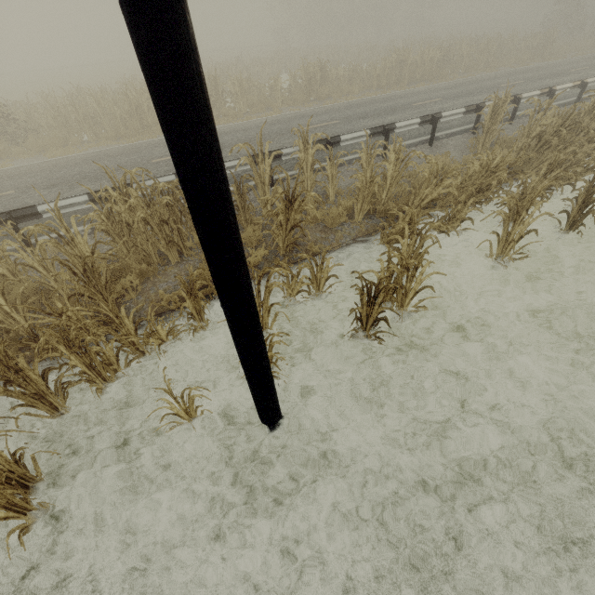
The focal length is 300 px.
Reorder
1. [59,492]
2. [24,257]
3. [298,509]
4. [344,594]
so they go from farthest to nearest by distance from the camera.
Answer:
[24,257], [59,492], [298,509], [344,594]

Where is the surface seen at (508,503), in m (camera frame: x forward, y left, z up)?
(3.44, -2.43, -2.38)

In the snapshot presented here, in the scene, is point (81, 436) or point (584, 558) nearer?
point (584, 558)

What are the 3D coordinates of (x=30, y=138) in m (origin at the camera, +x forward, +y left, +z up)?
(12.86, 11.55, 6.85)

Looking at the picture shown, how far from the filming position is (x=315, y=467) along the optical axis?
3.80 metres

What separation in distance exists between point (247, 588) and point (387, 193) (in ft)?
23.7

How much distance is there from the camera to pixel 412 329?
5406 mm

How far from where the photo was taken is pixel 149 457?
3.97 meters

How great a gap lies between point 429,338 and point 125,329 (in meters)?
4.96

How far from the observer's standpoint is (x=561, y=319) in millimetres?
5438

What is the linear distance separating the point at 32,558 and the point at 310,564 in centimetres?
306

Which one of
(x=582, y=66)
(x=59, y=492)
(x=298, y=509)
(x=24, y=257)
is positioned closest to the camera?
(x=298, y=509)

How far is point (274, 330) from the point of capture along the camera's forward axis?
5504 mm

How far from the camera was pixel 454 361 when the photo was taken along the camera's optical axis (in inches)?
192

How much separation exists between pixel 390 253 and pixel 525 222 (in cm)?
301

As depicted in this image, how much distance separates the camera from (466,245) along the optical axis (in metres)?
7.27

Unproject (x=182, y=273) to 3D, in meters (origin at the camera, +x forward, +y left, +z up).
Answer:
(5.94, 2.29, 0.47)

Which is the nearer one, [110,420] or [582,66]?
[110,420]

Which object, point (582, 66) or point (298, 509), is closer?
point (298, 509)

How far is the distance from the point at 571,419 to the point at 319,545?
378 centimetres

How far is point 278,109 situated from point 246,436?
1711 cm

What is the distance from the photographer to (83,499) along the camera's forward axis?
3.65m
